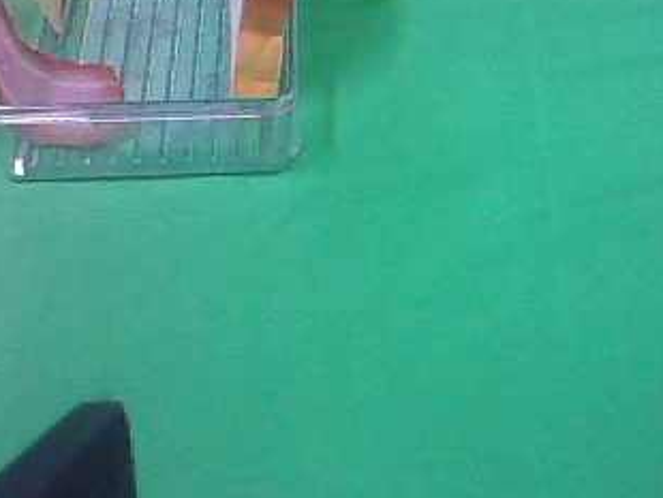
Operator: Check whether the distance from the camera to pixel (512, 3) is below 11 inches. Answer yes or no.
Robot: No
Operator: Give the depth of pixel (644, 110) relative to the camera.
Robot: 483 millimetres
